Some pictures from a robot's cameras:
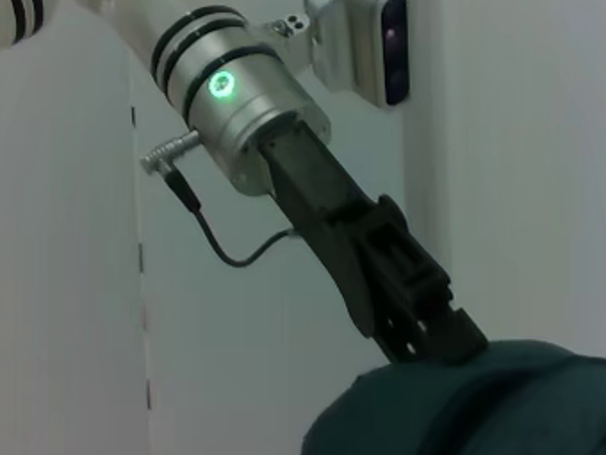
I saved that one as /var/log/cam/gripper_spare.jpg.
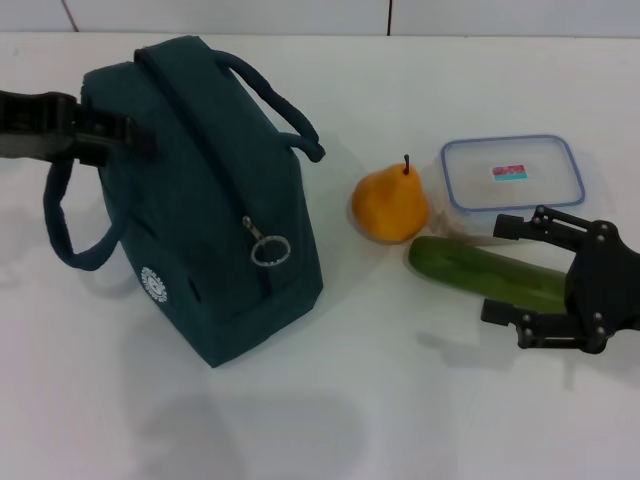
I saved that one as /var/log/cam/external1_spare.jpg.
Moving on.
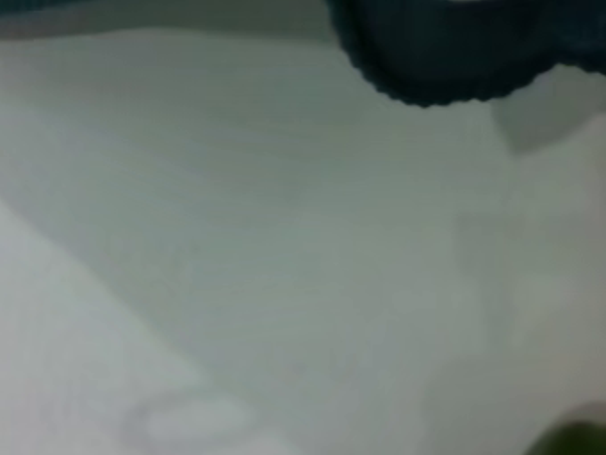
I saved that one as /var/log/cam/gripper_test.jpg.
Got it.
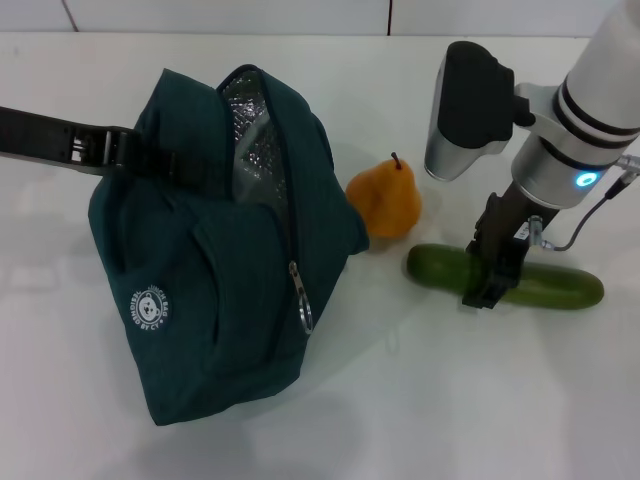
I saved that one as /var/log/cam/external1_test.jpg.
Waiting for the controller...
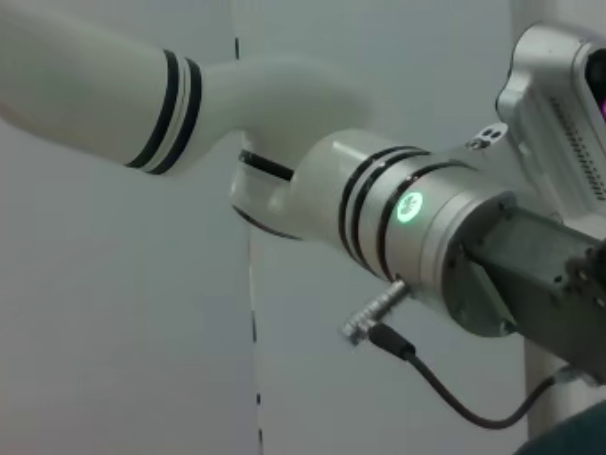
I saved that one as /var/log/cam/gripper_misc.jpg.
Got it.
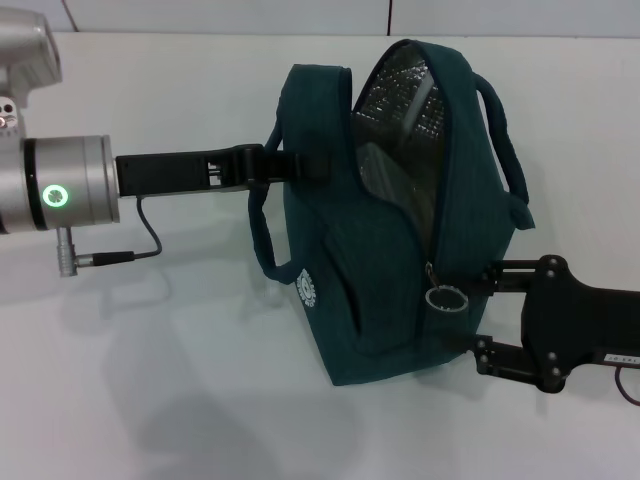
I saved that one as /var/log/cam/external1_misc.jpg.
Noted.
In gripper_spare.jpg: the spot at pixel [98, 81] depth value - 162 centimetres
